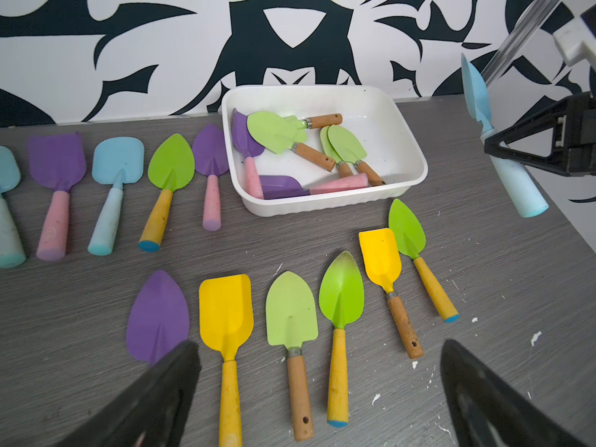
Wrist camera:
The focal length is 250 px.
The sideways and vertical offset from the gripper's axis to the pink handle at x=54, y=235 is 0.339 meters left and 0.081 meters down.
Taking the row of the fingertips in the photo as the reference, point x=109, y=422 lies below it.
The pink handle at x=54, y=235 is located 0.411 meters from the end effector's fingertips.
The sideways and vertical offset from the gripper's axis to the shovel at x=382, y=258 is 0.116 meters right and 0.163 meters down.
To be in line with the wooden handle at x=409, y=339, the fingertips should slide 0.136 meters right.
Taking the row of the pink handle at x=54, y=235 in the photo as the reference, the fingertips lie below it.
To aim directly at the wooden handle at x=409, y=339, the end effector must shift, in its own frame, down.
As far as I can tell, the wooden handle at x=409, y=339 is 0.354 meters from the camera.
